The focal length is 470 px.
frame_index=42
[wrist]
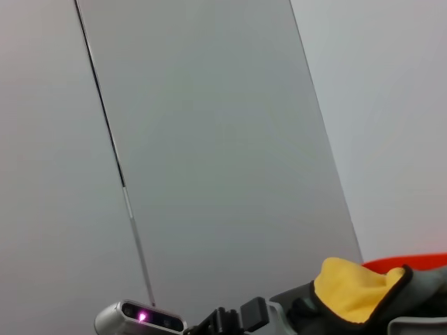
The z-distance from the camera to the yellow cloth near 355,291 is 537 millimetres.
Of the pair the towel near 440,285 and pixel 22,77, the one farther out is pixel 22,77.
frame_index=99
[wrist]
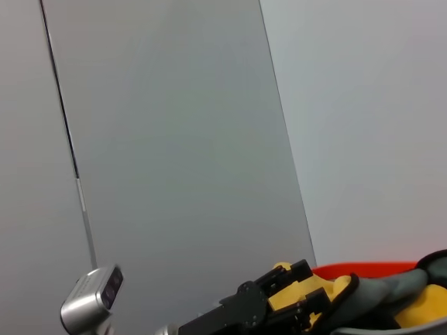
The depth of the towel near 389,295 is 555 millimetres.
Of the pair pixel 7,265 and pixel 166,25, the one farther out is pixel 166,25.
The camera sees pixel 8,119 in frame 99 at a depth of 766 millimetres.
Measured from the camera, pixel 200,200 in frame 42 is 832 millimetres away.
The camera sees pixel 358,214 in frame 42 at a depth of 878 millimetres.
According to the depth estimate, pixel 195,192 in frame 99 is 837 millimetres from the camera.
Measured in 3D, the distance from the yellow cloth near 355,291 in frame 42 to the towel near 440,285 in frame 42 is 94 millimetres.
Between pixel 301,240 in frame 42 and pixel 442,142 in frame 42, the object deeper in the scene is pixel 301,240 in frame 42.
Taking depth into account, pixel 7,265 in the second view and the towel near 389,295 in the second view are 555 millimetres apart.
